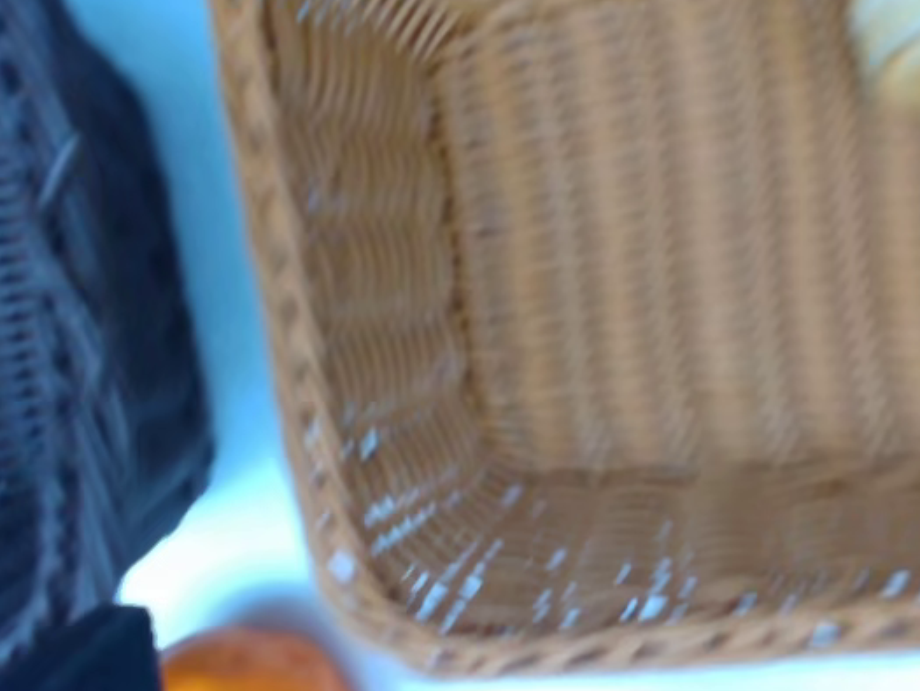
[request] Under 100 mm from my fingertips to the light orange-brown wicker basket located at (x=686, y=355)? Write 1 for yes and 0 for no.
[reply] 0
